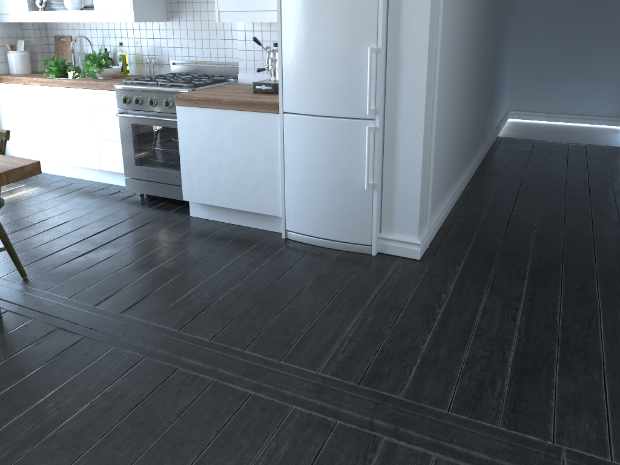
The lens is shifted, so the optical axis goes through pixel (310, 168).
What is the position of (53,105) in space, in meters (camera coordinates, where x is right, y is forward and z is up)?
(-2.17, 4.51, 0.54)

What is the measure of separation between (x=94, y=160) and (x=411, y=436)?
11.7 feet

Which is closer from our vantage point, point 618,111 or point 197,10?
point 197,10

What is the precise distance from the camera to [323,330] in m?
2.42

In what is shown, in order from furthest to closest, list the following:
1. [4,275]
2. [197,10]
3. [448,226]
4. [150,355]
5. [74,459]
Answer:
[197,10] → [448,226] → [4,275] → [150,355] → [74,459]

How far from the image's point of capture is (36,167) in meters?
2.51

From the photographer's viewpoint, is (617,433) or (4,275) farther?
(4,275)

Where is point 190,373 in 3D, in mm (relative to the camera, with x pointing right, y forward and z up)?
(-477, 2129, -818)

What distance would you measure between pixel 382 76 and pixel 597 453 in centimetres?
192

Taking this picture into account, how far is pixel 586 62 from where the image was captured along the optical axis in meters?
6.72

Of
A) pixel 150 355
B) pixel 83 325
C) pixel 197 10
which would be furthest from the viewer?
pixel 197 10

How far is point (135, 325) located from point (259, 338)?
0.59 meters

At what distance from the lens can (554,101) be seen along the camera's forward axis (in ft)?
22.9

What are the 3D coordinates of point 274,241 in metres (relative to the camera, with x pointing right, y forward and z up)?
(-0.22, 3.38, -0.46)

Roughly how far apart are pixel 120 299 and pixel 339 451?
1.44 metres

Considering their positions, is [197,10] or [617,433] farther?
[197,10]

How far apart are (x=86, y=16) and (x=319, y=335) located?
3.29 metres

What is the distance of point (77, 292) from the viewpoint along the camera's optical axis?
2.76 m

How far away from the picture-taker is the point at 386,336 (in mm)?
2382

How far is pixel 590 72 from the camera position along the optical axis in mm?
6731

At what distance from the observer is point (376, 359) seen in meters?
2.20

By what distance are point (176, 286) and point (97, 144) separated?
207 centimetres

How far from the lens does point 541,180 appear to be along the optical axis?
458 cm
